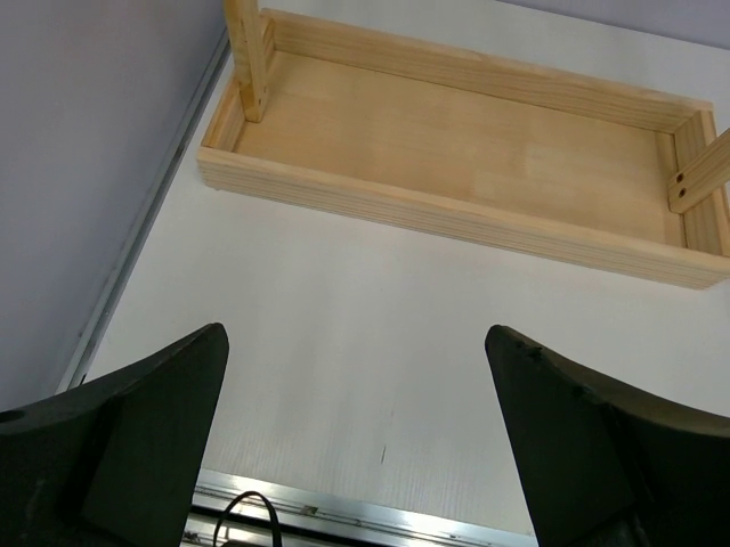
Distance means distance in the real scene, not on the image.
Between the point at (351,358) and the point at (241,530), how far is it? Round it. 17 cm
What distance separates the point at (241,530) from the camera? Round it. 37 cm
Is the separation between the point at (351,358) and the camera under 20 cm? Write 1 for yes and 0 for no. 0
